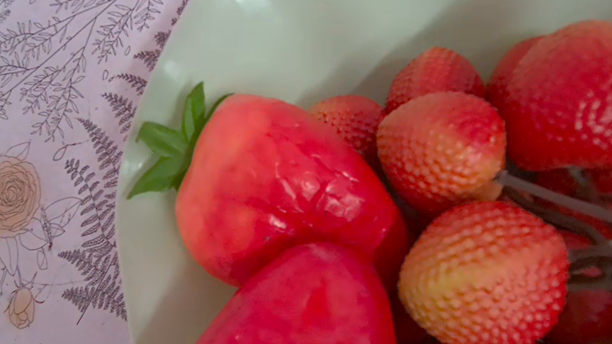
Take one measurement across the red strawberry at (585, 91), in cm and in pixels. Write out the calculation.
Real span ~ 3.7 cm
Edge pixels: (582, 22), (589, 168)
Span in pixels = sqrt((589 - 582)**2 + (168 - 22)**2) = 146 px
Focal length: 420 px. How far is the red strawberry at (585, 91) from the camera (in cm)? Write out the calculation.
Distance from the camera = focal length * real span / span in pixels = 420 * 3.7 / 146 = 10.6 cm
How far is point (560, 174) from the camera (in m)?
0.12
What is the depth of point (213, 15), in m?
0.14
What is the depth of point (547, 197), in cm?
11.1
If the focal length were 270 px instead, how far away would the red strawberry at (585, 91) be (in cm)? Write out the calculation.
Distance from the camera = focal length * real span / span in pixels = 270 * 3.7 / 146 = 6.8 cm
